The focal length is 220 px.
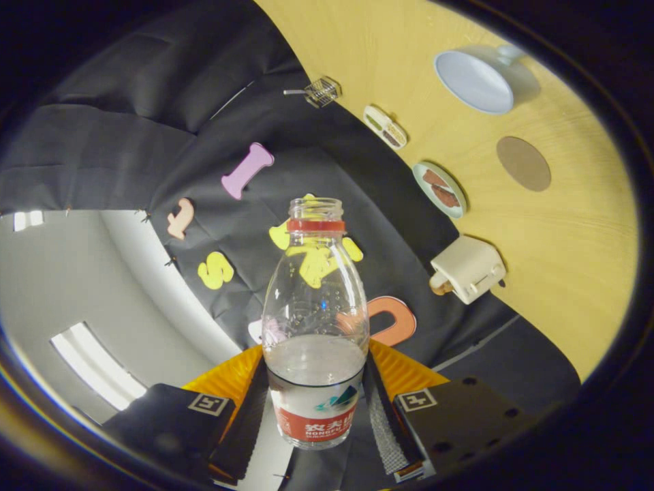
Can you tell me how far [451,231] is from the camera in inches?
27.89

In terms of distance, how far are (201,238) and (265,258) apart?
0.441m

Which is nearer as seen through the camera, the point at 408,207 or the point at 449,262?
the point at 449,262

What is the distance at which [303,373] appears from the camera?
89 millimetres

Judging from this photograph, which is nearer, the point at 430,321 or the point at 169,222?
the point at 430,321

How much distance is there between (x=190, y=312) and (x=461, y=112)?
5.958 ft

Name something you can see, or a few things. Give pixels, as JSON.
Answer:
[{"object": "clear plastic bottle", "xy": [315, 327]}, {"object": "tilted wooden desk", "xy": [571, 273]}, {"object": "round cup", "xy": [474, 81]}]

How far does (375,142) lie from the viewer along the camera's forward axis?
0.721 metres

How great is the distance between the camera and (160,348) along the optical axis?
3.498 feet

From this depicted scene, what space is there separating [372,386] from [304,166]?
0.868m

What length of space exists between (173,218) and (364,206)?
1124 millimetres

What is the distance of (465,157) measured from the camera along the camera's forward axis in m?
0.306

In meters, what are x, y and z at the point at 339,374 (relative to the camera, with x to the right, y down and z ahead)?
(0.007, 0.070, 0.090)

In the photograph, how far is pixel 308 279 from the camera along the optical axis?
0.320 ft

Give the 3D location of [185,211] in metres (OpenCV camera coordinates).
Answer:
(-0.803, -0.232, 1.083)

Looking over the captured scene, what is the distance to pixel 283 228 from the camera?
93.0cm

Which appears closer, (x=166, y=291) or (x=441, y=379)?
(x=441, y=379)

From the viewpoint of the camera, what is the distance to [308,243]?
102 millimetres
